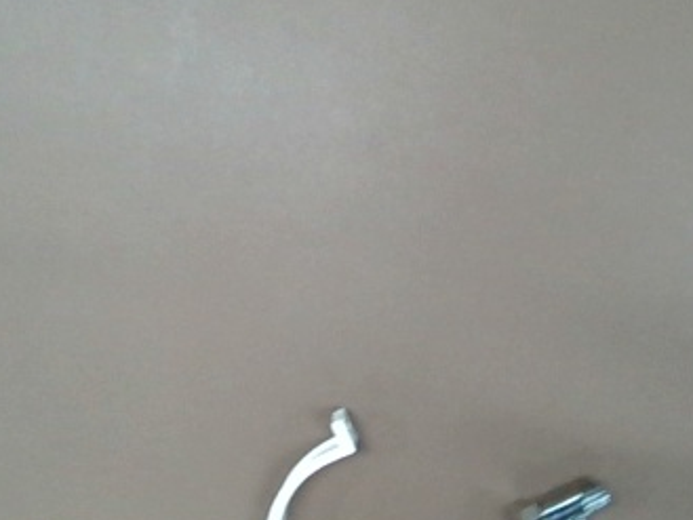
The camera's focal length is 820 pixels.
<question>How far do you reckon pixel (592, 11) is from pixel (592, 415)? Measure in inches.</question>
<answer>10.5 inches</answer>
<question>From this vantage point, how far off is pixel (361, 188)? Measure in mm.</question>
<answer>559 millimetres</answer>
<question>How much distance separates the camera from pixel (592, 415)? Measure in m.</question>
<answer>0.548 metres</answer>
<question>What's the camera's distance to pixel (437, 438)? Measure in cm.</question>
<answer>56.5 centimetres</answer>
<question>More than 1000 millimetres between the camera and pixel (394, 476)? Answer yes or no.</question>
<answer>No</answer>
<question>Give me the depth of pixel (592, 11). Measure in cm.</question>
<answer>52.9 centimetres</answer>
